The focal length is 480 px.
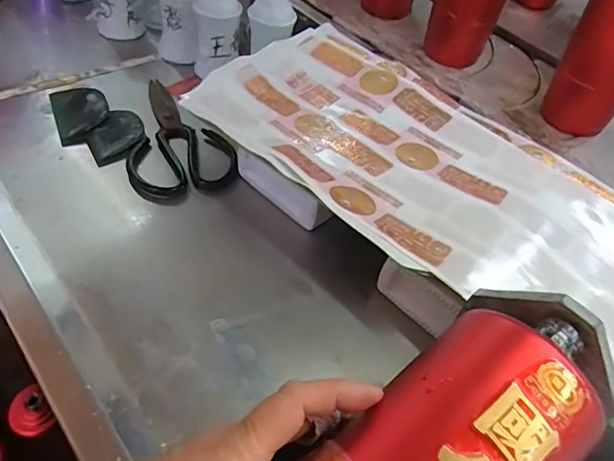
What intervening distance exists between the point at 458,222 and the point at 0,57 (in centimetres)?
53.3

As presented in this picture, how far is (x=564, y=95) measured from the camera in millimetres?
531

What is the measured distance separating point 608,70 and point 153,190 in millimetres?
468

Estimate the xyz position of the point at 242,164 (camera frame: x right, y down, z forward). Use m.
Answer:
(-0.063, -0.065, 0.468)

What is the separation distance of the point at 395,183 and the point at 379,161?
32mm

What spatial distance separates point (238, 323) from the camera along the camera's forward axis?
37.2cm

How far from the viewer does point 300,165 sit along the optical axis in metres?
0.407

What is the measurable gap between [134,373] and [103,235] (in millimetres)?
141

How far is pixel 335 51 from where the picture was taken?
0.544m

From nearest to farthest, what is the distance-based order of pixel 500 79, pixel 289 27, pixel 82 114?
pixel 82 114 → pixel 289 27 → pixel 500 79

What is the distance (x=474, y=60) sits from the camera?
25.01 inches

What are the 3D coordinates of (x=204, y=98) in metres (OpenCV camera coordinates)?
(-0.096, -0.123, 0.448)

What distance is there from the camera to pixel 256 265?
413 mm

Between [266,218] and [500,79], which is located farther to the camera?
[500,79]

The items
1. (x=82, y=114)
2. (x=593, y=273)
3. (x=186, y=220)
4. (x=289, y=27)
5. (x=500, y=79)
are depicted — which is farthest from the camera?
(x=500, y=79)

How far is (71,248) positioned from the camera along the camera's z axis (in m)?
0.407

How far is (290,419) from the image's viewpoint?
21.9cm

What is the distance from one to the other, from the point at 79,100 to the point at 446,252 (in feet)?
1.356

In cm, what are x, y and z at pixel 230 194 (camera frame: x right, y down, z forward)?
(-7.5, -3.5, 46.7)

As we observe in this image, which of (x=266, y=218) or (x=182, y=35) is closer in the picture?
(x=266, y=218)

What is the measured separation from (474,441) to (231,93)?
0.378 m

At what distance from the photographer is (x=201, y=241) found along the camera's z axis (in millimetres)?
426
